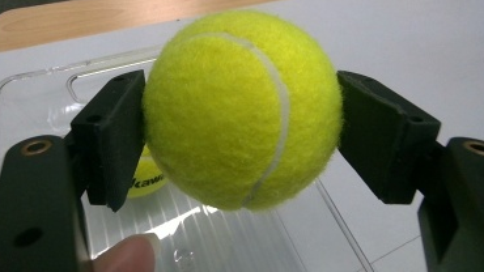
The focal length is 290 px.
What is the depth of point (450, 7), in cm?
41.3
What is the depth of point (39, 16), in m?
0.350
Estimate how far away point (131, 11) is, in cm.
37.1
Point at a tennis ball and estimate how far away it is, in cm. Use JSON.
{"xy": [242, 102], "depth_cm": 8.0}
